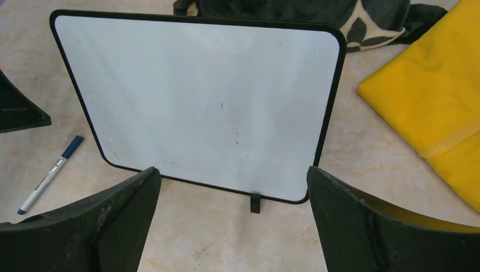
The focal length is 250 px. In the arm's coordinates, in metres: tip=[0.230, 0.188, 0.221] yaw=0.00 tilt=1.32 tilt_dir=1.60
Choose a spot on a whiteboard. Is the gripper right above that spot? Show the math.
Whiteboard: at (205, 92)
Going straight down, the gripper lands at: (254, 217)
Error right in the picture ≈ -0.039 m
Error up in the picture ≈ 0.105 m
Picture right, in the arm's axes = (cos(yaw), sin(yaw)) = (cos(0.00), sin(0.00)) = (1.000, 0.000)
Picture up, in the arm's axes = (-sin(yaw), cos(yaw)) = (0.000, 1.000)
Move = error right × picture right + error up × picture up = -0.039 × (1.000, 0.000) + 0.105 × (0.000, 1.000) = (-0.039, 0.105) m
Target = tip + move = (0.230, 0.188) + (-0.039, 0.105) = (0.191, 0.293) m
Distance to move = √((-0.039)² + 0.105²) = 0.112 m
Lined up (within 0.02 m)? 0.112 ≥ 0.02, so no
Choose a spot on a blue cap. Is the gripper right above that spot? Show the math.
Blue cap: at (77, 141)
Going straight down, the gripper lands at: (254, 217)
Error right in the picture ≈ -0.290 m
Error up in the picture ≈ 0.122 m
Picture right, in the arm's axes = (cos(yaw), sin(yaw)) = (cos(0.00), sin(0.00)) = (1.000, 0.000)
Picture up, in the arm's axes = (-sin(yaw), cos(yaw)) = (0.000, 1.000)
Move = error right × picture right + error up × picture up = -0.290 × (1.000, 0.000) + 0.122 × (0.000, 1.000) = (-0.290, 0.122) m
Target = tip + move = (0.230, 0.188) + (-0.290, 0.122) = (-0.060, 0.310) m
Distance to move = √((-0.290)² + 0.122²) = 0.315 m
Lined up (within 0.02 m)? 0.315 ≥ 0.02, so no
